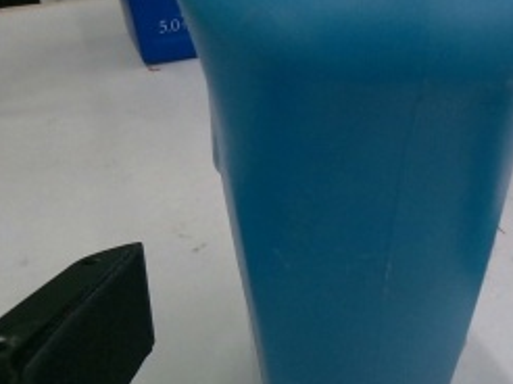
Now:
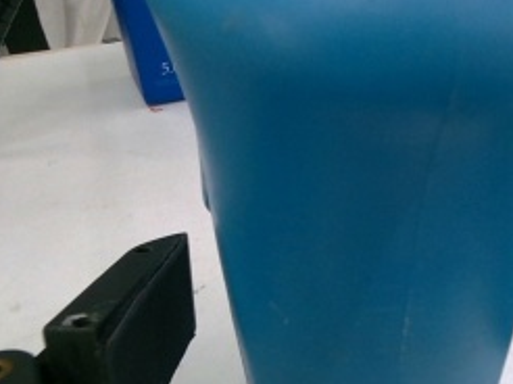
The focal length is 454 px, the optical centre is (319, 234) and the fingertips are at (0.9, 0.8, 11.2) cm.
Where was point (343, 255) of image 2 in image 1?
[337, 215]
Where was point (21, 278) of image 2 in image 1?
[27, 234]
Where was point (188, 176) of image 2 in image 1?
[186, 137]
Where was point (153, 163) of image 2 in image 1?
[152, 124]
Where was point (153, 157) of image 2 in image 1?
[152, 118]
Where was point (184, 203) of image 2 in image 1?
[183, 163]
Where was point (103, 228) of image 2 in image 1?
[104, 187]
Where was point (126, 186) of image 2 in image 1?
[125, 146]
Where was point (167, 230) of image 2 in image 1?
[167, 189]
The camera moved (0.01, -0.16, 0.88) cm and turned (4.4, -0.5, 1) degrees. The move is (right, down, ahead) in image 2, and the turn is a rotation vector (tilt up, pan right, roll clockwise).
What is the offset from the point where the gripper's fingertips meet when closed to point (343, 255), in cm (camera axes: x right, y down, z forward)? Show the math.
In image 1: (337, 215)
Lens distortion: small, but the parallax is too slight for a reliable depth
Depth by eye ≈ 5.6 cm
Right of the camera = (x - centre x) × depth / focal length = (343 - 319) × 5.6 / 454 = 0.3 cm
Down from the camera = (y - centre y) × depth / focal length = (255 - 234) × 5.6 / 454 = 0.3 cm
Offset = (right, down, depth) - fingertips = (0.3, 0.3, 5.6) - (0.9, 0.8, 11.2) = (-0.6, -0.5, -5.6) cm
Between the fingers? no
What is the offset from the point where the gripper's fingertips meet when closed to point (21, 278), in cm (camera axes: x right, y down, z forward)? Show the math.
In image 1: (27, 234)
Lens distortion: small
With the camera's turn undone = (27, 234) rotated by (-4.4, 0.5, -1) degrees = (32, 274)
Parallax in x = 32 - 21 = 11 px
Pixels from centre = 32 - 319 = -287 px
Depth = (focal length × move right - pixels from centre × move ahead) / parallax = (454 × 0.01 - (-287) × 0.88) / 11 = (4.54 - (-252.56)) / 11 = 257.1 / 11 = 23.4 cm
Right of the camera = (x - centre x) × depth / focal length = (21 - 319) × 23.4 / 454 = -15.4 cm
Down from the camera = (y - centre y) × depth / focal length = (278 - 234) × 23.4 / 454 = 2.3 cm
Offset = (right, down, depth) - fingertips = (-15.4, 2.3, 23.4) - (0.9, 0.8, 11.2) = (-16.3, 1.5, 12.2) cm
Between the fingers? no
